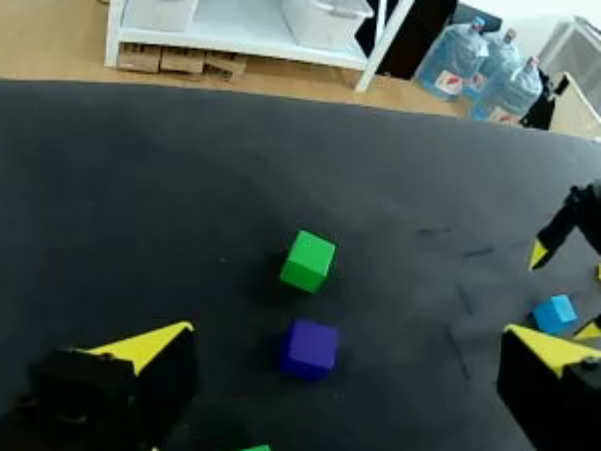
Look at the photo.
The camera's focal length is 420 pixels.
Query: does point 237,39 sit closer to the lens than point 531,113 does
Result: yes
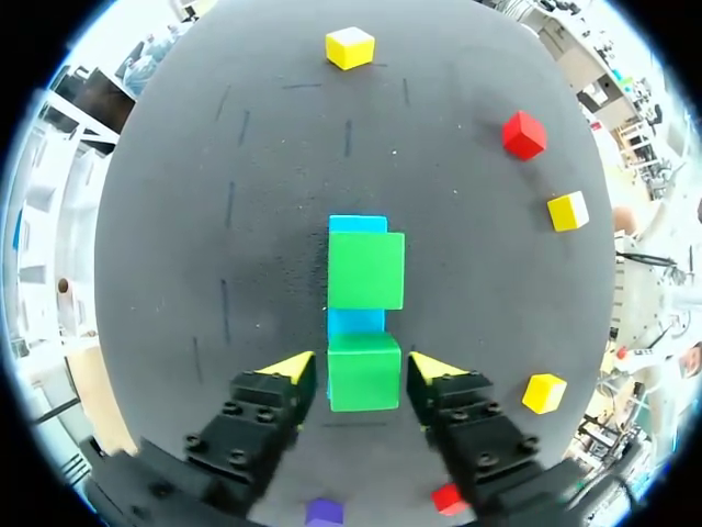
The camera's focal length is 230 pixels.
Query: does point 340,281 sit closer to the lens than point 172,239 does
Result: yes
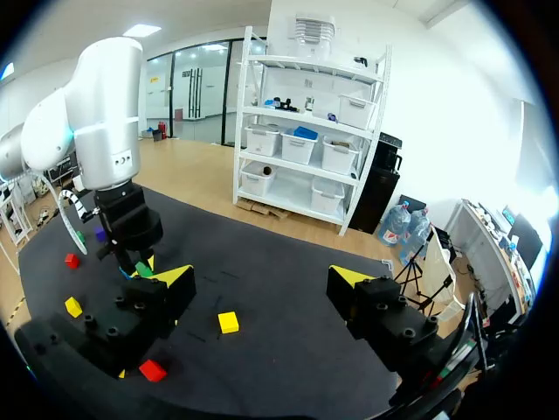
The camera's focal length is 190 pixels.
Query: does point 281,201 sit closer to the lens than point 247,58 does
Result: no
